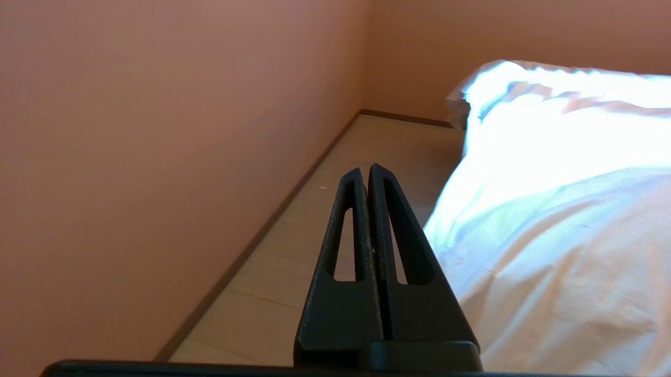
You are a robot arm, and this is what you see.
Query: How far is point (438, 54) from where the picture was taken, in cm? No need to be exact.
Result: 226 cm
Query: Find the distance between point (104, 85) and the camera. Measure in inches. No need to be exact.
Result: 24 in
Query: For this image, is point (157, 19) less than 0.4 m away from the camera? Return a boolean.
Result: false
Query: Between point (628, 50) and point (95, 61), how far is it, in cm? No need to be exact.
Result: 244 cm
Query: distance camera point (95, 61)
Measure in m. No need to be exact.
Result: 0.58 m
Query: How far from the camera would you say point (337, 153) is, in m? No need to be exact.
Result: 2.05 m
